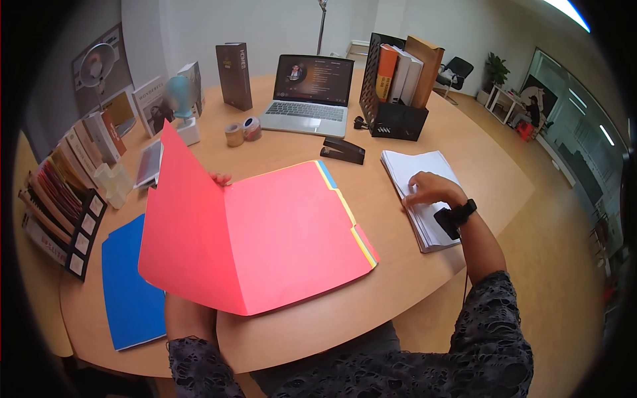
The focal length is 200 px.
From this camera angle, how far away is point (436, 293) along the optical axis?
39.42 inches

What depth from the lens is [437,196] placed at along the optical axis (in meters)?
0.358

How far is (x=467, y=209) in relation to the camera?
307mm

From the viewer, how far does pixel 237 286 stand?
30.2 centimetres

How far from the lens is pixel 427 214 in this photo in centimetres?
43.0

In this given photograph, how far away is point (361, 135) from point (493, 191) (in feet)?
1.669

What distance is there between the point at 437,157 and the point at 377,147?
195 mm

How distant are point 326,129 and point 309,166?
0.212 m

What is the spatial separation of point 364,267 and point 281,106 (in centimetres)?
63.7

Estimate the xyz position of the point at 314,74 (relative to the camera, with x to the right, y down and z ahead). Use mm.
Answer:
(-38, -500, 692)

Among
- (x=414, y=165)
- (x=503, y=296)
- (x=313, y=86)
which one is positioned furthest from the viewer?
(x=313, y=86)

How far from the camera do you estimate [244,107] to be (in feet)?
2.284

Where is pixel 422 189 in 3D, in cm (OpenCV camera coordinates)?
(20.0, -2.3, 38.3)

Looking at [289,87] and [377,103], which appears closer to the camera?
[377,103]

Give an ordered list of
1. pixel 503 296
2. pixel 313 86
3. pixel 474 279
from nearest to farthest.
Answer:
pixel 503 296, pixel 474 279, pixel 313 86

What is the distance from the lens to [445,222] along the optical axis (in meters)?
0.361

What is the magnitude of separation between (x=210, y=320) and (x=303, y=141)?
502mm

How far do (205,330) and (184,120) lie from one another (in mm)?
604

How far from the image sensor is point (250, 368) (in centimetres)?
24.1

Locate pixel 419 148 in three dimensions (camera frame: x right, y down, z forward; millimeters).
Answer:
(322, -180, 620)

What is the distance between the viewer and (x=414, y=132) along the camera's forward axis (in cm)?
61.6

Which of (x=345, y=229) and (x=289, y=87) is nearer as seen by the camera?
(x=345, y=229)

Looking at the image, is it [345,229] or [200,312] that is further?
[345,229]
